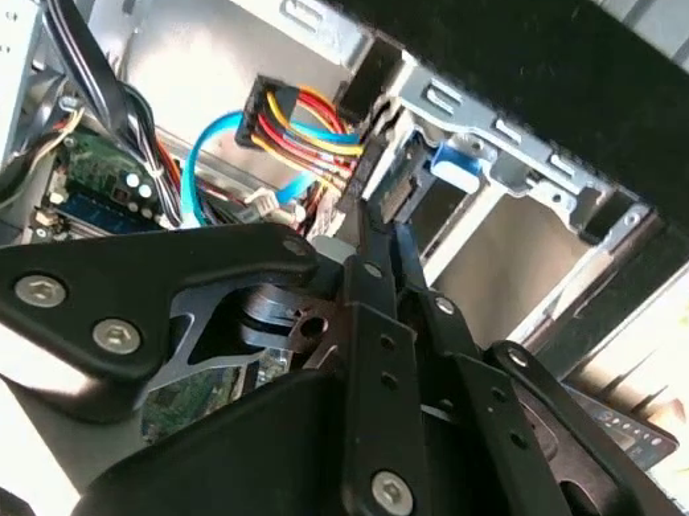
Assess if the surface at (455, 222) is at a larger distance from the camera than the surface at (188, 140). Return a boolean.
False
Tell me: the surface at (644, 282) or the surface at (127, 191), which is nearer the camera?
The surface at (644, 282).
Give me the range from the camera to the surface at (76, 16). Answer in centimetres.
Roughly 18.5 cm.
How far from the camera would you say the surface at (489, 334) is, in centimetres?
Roughly 25.9 cm.
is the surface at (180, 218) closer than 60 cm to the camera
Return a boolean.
True
